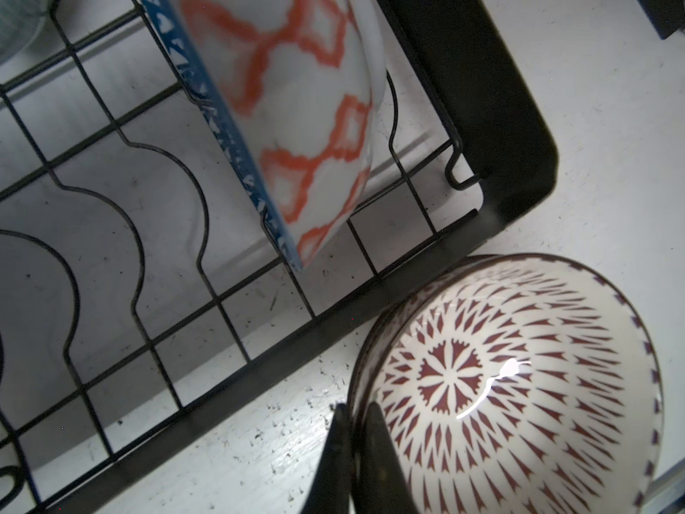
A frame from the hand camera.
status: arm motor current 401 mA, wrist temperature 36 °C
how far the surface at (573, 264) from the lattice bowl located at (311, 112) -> 9.8 centimeters
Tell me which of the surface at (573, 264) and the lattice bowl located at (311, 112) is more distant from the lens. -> the surface at (573, 264)
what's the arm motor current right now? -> 401 mA
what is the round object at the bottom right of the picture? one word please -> bowl
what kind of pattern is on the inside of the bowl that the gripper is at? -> dark red petal-like marks radiating outward
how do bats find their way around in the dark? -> most bats use echolocation, making calls and listening for the echoes.
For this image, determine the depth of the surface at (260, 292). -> 16.0 centimeters
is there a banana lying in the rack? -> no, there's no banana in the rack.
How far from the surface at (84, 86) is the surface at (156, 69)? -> 3.6 centimeters
